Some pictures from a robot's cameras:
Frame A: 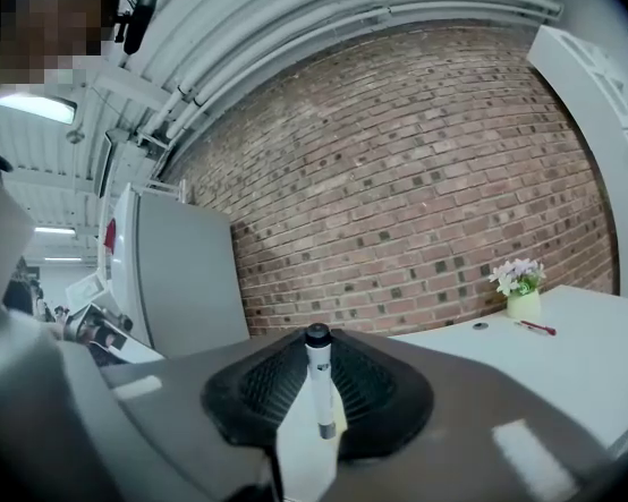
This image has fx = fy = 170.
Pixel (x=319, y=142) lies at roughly thirty inches from the camera.
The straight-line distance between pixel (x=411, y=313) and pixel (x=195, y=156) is seventy-seven inches.
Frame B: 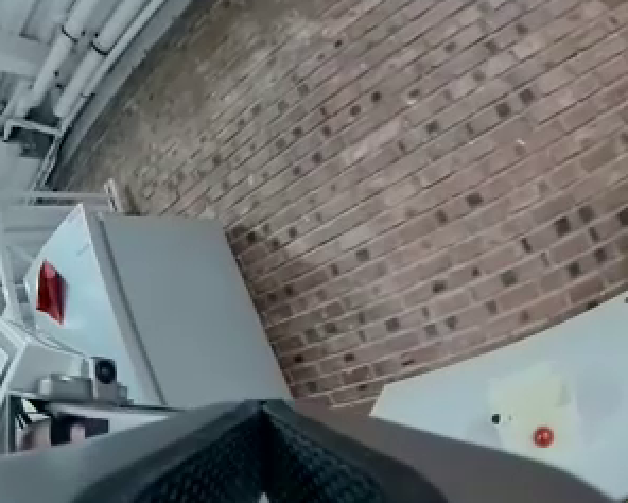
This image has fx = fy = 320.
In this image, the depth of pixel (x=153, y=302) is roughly twenty-nine inches.
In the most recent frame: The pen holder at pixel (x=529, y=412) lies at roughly sixteen inches from the camera.
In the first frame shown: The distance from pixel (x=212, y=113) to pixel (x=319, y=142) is fifty inches.
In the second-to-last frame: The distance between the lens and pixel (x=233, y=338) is thirty inches.
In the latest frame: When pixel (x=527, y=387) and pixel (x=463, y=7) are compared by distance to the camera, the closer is pixel (x=527, y=387).
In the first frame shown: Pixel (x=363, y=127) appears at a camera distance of twenty-seven inches.
